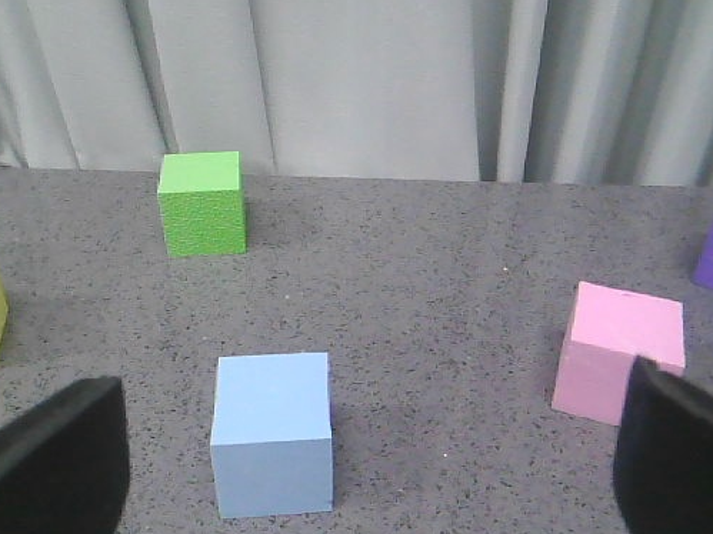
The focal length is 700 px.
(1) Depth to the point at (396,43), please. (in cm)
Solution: I'd say 59.7 centimetres.
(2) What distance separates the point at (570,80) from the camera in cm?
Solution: I'd say 63.8 centimetres.
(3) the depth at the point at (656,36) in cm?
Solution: 62.4 centimetres, roughly.
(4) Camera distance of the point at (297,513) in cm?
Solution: Maybe 37.9 centimetres.
